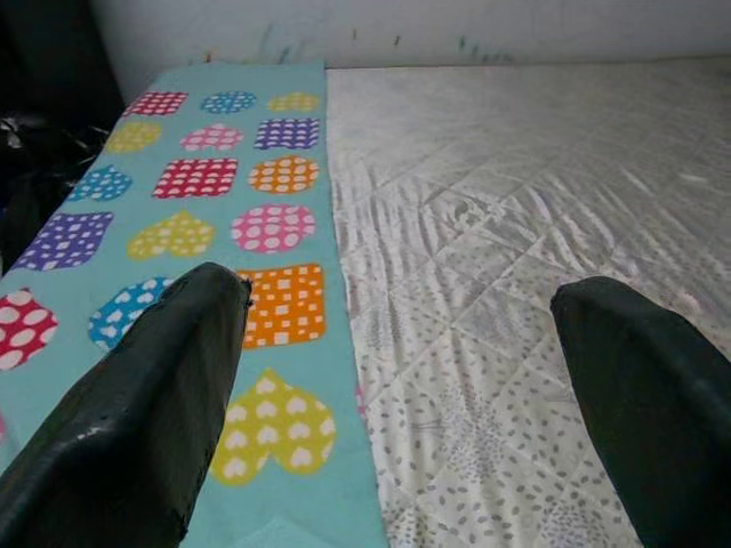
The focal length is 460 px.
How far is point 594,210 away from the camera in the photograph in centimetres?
76.5

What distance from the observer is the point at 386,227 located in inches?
29.05

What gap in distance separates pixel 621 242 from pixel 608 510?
0.419m

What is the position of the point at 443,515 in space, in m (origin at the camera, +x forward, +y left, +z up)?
(0.415, -0.068, -0.218)

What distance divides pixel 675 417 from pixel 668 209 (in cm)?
84.8

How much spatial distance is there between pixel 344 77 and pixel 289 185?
561 millimetres

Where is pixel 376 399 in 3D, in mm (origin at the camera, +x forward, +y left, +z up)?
(503, -10, -138)

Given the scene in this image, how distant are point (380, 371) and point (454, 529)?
0.177 m

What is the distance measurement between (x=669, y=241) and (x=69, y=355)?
837mm

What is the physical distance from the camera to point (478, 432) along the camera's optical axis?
47.3cm

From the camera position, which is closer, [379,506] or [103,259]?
[379,506]

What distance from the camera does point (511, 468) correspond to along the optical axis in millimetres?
445

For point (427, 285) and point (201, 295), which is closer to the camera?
point (201, 295)

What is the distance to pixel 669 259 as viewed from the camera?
2.195 ft

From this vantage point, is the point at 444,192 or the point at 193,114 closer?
the point at 444,192

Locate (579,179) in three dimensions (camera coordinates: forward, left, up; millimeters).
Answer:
(837, -384, 165)

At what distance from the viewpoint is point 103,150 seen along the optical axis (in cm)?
92.2

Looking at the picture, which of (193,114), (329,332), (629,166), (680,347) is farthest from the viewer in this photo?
(193,114)

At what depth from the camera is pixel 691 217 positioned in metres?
0.752

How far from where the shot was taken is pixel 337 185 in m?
0.834

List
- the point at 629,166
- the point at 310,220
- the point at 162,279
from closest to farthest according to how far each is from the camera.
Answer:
the point at 162,279 → the point at 310,220 → the point at 629,166

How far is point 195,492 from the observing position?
7.7 centimetres

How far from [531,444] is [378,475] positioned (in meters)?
0.155
